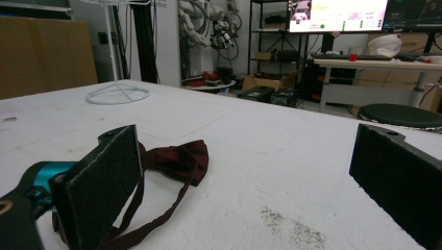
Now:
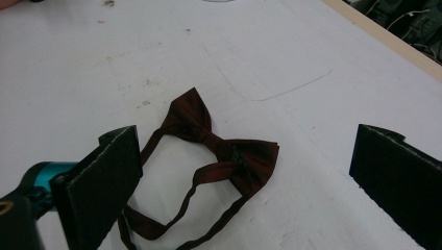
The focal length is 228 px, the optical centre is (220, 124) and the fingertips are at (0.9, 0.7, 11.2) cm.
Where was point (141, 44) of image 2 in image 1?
[55, 133]
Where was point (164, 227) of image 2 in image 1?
[119, 226]
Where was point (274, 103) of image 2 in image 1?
[192, 136]
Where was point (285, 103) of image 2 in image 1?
[200, 134]
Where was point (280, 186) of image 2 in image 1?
[220, 171]
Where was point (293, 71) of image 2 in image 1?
[197, 120]
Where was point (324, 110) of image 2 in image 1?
[229, 131]
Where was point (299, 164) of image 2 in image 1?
[227, 157]
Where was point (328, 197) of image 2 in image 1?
[257, 165]
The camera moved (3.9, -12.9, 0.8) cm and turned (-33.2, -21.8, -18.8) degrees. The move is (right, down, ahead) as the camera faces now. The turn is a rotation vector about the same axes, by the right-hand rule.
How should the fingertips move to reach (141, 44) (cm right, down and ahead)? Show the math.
In image 1: (55, 133)
Lens distortion: small
Corrected for the turn = (55, 133) rotated by (33.2, 21.8, 18.8) degrees = (171, -45)
Shift in y = -45 - 44 = -89 px
Pixels from centre = -45 - 124 = -169 px
Depth = (focal length * move down - pixels from centre * move ahead) / shift = (228 * (-12.9) - (-169) * 0.8) / (-89) = (-2941.2 - (-135.2)) / (-89) = -2806 / (-89) = 31.5 cm
Right of the camera ≈ -11.1 cm
Down from the camera ≈ -11.2 cm
From the fingertips = (right, down, depth) - fingertips = (-11.1, -11.2, 31.5) - (0.9, 0.7, 11.2) = (-12.0, -11.9, 20.3) cm
Between the fingers? no
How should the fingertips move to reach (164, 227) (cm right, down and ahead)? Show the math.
In image 1: (119, 226)
Lens distortion: small
Corrected for the turn = (119, 226) rotated by (33.2, 21.8, 18.8) degrees = (212, 66)
Shift in y = 66 - 227 = -161 px
Pixels from centre = 66 - 124 = -58 px
Depth = (focal length * move down - pixels from centre * move ahead) / shift = (228 * (-12.9) - (-58) * 0.8) / (-161) = (-2941.2 - (-46.4)) / (-161) = -2894.8 / (-161) = 18.0 cm
Right of the camera = (x - centre x) * depth / focal length = (164 - 220) * 18.0 / 228 = -4.4 cm
Down from the camera = (y - centre y) * depth / focal length = (227 - 124) * 18.0 / 228 = 8.1 cm
From the fingertips = (right, down, depth) - fingertips = (-4.4, 8.1, 18.0) - (0.9, 0.7, 11.2) = (-5.3, 7.4, 6.8) cm
Between the fingers? no
